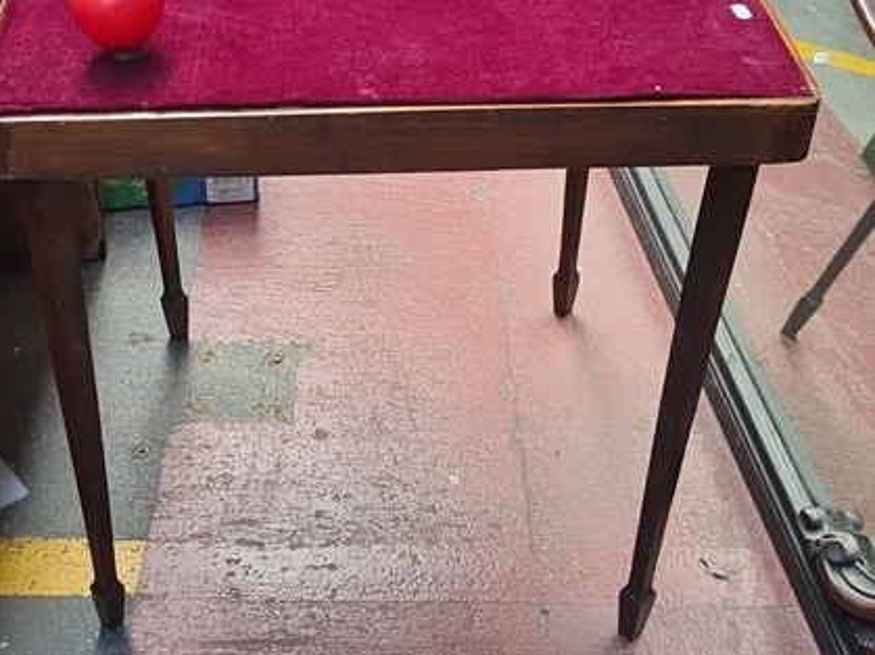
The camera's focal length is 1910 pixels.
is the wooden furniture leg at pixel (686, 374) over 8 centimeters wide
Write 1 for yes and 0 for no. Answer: 0
